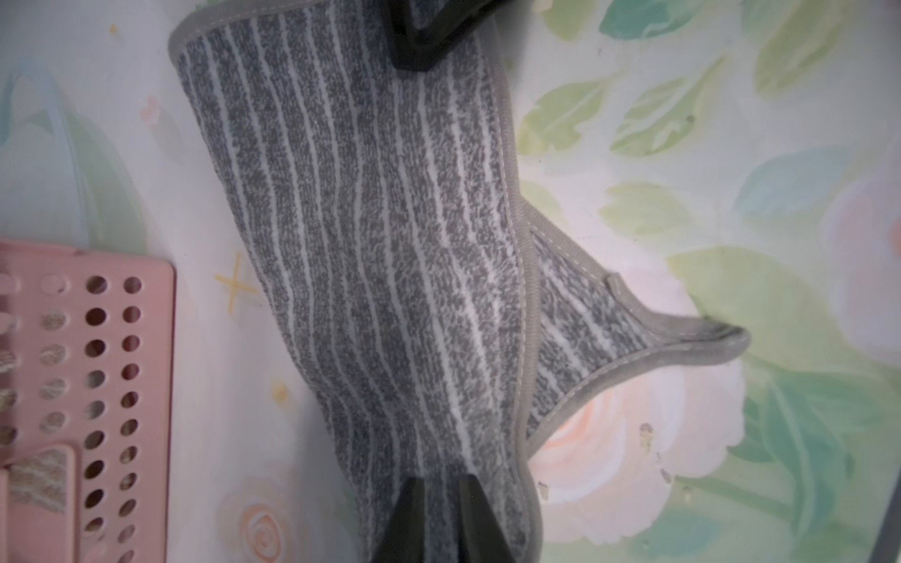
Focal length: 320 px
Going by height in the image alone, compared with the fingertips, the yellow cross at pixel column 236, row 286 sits higher.
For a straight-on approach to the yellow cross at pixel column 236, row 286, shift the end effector 115 mm to the left and 12 mm up.
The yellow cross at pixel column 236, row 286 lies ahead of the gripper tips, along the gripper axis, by 95 mm.
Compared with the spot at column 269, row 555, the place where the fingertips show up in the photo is higher.
